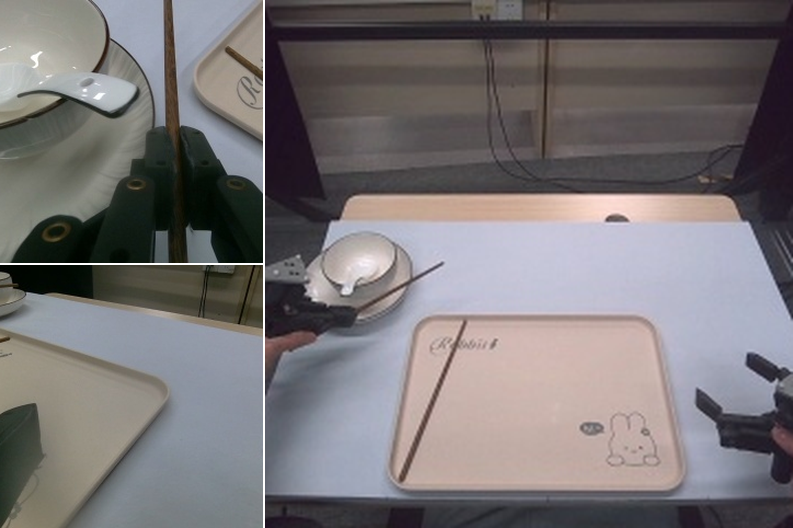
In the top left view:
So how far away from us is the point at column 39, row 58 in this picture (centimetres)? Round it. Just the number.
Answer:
16
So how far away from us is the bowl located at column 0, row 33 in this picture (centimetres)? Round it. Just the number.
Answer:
16
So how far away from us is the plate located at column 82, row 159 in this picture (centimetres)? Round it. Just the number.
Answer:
16
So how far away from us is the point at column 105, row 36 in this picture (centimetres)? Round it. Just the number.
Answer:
12
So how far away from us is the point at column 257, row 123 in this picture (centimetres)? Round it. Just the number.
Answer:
18
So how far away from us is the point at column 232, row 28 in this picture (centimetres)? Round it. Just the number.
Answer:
23
